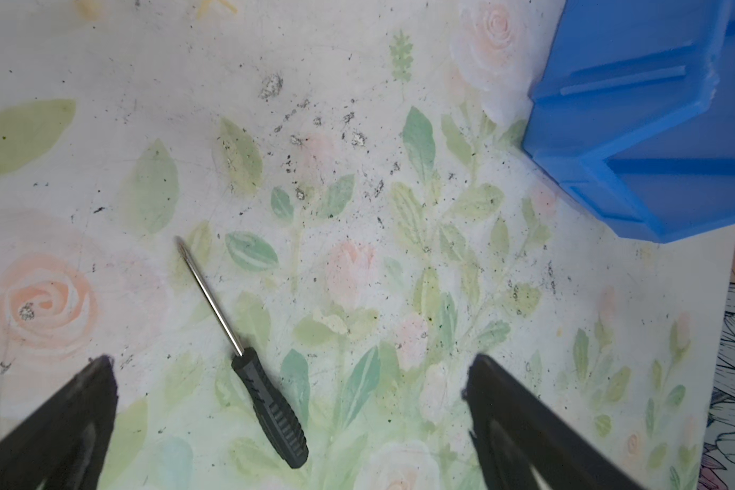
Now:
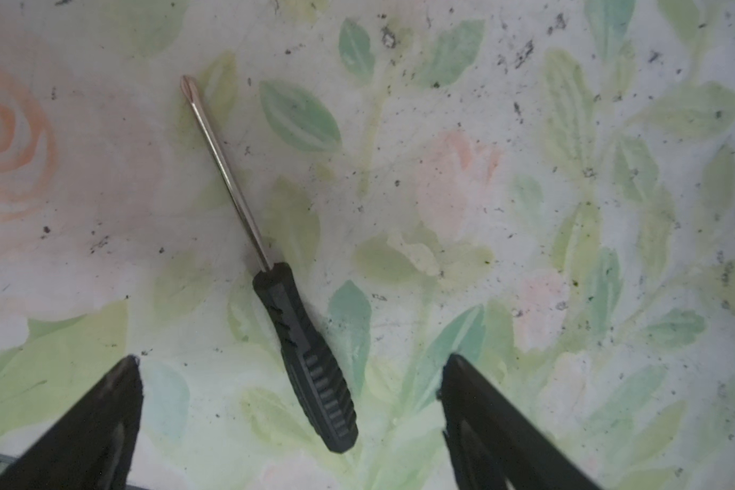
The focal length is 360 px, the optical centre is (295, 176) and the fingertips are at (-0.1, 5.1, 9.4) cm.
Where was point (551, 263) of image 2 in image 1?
[414, 309]
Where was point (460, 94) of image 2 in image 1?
[345, 218]
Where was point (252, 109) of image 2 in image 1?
[221, 252]
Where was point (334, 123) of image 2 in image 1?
[273, 250]
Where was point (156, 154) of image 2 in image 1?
[162, 293]
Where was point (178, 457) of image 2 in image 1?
out of view
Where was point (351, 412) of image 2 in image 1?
[303, 438]
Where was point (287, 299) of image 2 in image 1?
[255, 371]
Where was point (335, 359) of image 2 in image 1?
[289, 404]
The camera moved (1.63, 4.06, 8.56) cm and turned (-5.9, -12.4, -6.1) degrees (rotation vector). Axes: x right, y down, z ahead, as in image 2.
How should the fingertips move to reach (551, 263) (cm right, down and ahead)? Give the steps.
In image 1: (414, 309)
Lens distortion: small
Without the rotation = (414, 309) rotated by (5.9, 12.4, 6.1) degrees = (488, 296)
Parallax in x = 488 − 551 = -63 px
Pixels from centre = 488 − 295 = 193 px
Depth = (focal length × move right − pixels from centre × move ahead) ÷ parallax = (360 × 1.63 − 193 × 8.56) ÷ (-63) = (586.8 − 1652.08) ÷ (-63) = -1065.28 ÷ (-63) = 16.9 cm
Right of the camera ≈ 12.1 cm
Down from the camera ≈ 3.8 cm
Offset = (right, down, depth) − fingertips = (12.1, 3.8, 16.9) − (-0.1, 5.1, 9.4) = (12.2, -1.3, 7.5) cm
Between the fingers? no
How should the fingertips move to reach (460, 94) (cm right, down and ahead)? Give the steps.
In image 1: (345, 218)
Lens distortion: small, but non-square pixels can throw off triangulation
Depth ≈ 15.0 cm
Right of the camera ≈ 6.9 cm
Down from the camera ≈ -3.2 cm
Offset = (right, down, depth) − fingertips = (6.9, -3.2, 15.0) − (-0.1, 5.1, 9.4) = (7.0, -8.3, 5.6) cm
Between the fingers? no
